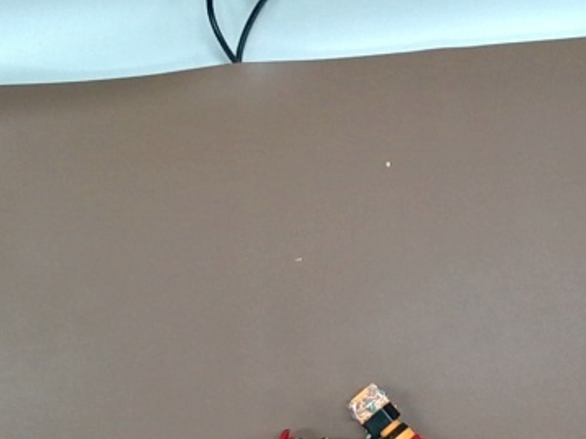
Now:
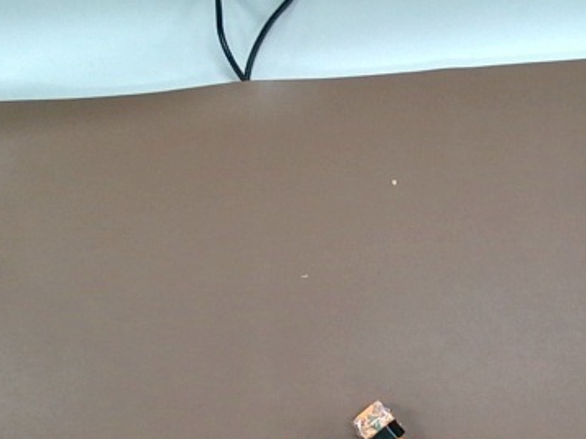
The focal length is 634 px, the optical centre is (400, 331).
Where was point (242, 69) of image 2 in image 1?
[233, 51]
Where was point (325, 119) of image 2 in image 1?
[318, 101]
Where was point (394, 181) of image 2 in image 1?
[388, 163]
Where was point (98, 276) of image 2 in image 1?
[92, 261]
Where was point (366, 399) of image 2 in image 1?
[361, 381]
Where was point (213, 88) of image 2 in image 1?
[203, 71]
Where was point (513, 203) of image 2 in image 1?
[507, 184]
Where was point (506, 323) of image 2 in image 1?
[501, 305]
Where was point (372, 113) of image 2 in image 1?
[366, 94]
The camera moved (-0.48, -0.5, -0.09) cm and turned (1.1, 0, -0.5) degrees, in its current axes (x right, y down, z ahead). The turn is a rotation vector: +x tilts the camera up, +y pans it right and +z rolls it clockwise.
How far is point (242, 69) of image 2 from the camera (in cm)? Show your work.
Same point in image 1: (233, 51)
Lens distortion: small
Without the rotation = (233, 51) rotated by (-1.1, 0, 0.5) degrees = (237, 64)
Parallax in x = 237 - 242 = -5 px, too small to triangulate
Depth by eye ≈ 64.3 cm
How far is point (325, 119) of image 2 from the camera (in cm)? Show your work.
Same point in image 1: (318, 101)
Lens distortion: small
Without the rotation = (318, 101) rotated by (-1.1, 0, 0.5) degrees = (320, 114)
Parallax in x = 320 - 325 = -5 px, too small to triangulate
Depth by eye ≈ 63.6 cm
